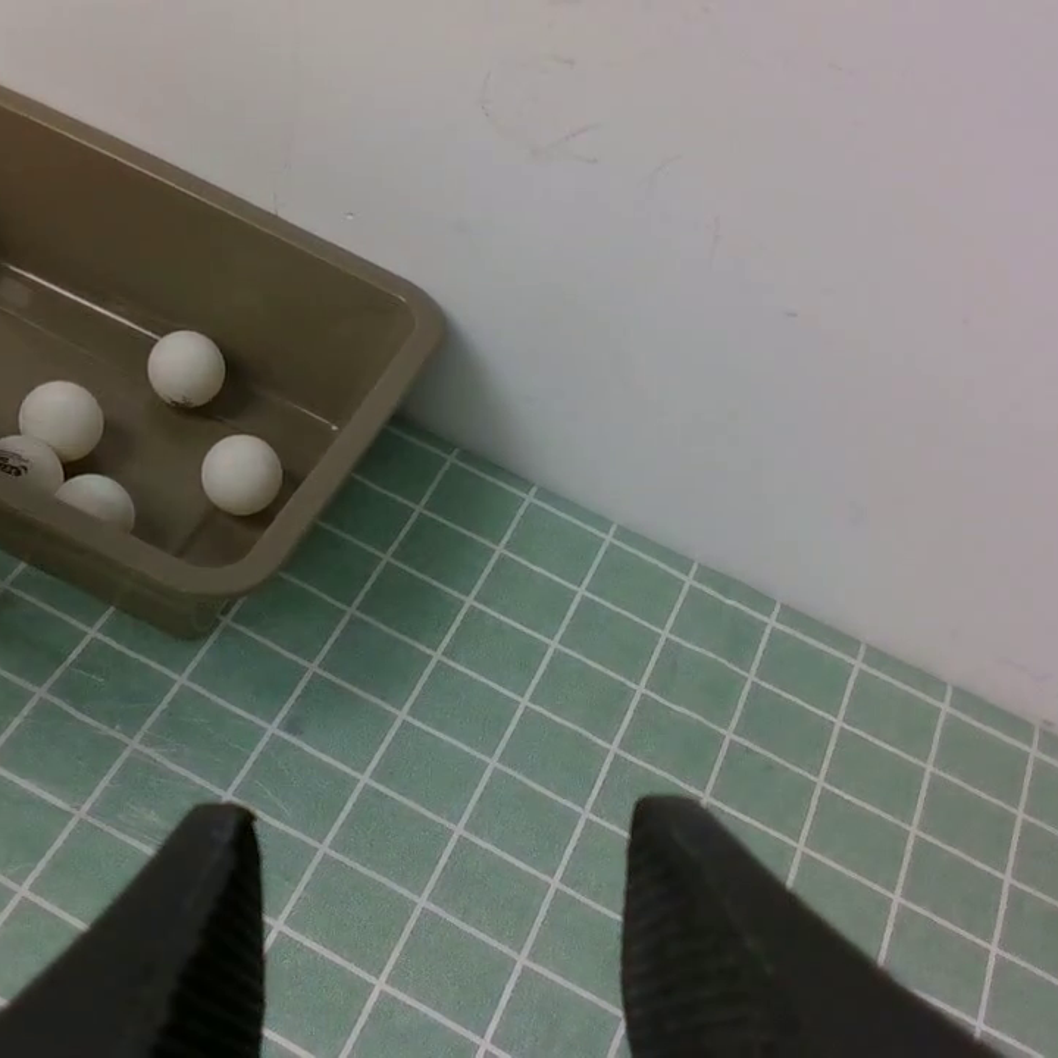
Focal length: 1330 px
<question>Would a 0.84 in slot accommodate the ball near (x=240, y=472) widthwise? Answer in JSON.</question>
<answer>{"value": false}</answer>
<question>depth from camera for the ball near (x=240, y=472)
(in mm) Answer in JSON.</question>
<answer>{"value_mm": 636}</answer>
